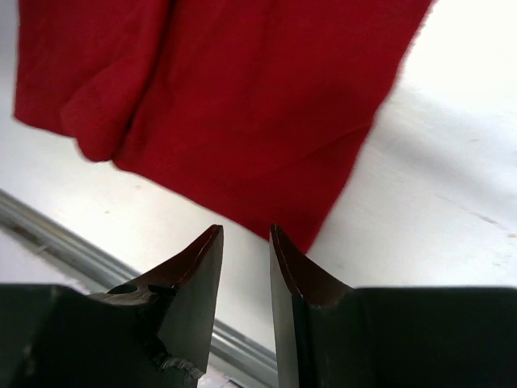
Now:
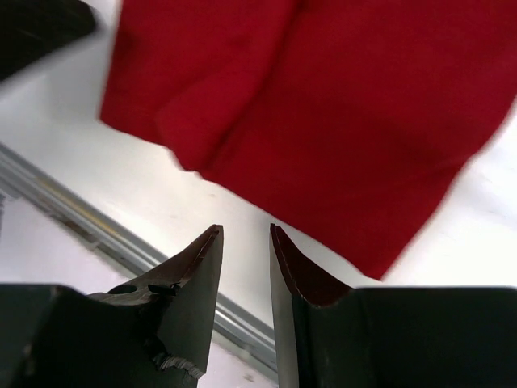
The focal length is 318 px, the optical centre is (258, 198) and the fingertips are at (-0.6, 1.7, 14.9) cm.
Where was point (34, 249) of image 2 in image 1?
out of view
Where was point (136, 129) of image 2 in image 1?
[49, 124]
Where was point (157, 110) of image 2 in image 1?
[65, 102]
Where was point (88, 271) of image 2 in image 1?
[35, 274]
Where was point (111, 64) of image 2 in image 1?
[19, 60]
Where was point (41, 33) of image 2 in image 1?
out of view
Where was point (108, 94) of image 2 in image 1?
[19, 90]
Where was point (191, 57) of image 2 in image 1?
[92, 47]
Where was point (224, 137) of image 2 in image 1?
[127, 124]
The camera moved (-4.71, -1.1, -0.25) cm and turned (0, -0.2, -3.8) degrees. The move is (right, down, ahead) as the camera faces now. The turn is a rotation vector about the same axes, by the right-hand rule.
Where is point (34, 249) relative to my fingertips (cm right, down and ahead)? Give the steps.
In image 1: out of view, so can't triangulate
Depth ≈ 29.0 cm
Right of the camera ≈ -20.8 cm
Down from the camera ≈ 4.7 cm
From the fingertips = (right, down, depth) - fingertips = (-20.8, 4.7, 29.0) - (-0.6, 1.7, 14.9) = (-20.2, 3.0, 14.1) cm
Between the fingers? no
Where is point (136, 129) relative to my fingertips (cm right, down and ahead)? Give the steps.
In image 1: (49, 124)
Lens distortion: small
Corrected for the turn = (49, 124) rotated by (0, 0.2, 3.8) degrees = (56, 111)
Shift in x = 56 - 136 = -80 px
Pixels from centre = 56 - 258 = -202 px
Depth = (focal length × move right - pixels from centre × move ahead) / shift = (318 × (-4.71) - (-202) × (-0.25)) / (-80) = (-1497.78 - 50.5) / (-80) = -1548.28 / (-80) = 19.4 cm
Right of the camera = (x - centre x) × depth / focal length = (136 - 258) × 19.4 / 318 = -7.4 cm
Down from the camera = (y - centre y) × depth / focal length = (129 - 198) × 19.4 / 318 = -4.2 cm
From the fingertips = (right, down, depth) - fingertips = (-7.4, -4.2, 19.4) - (-0.6, 1.7, 14.9) = (-6.8, -5.9, 4.5) cm
Between the fingers? no
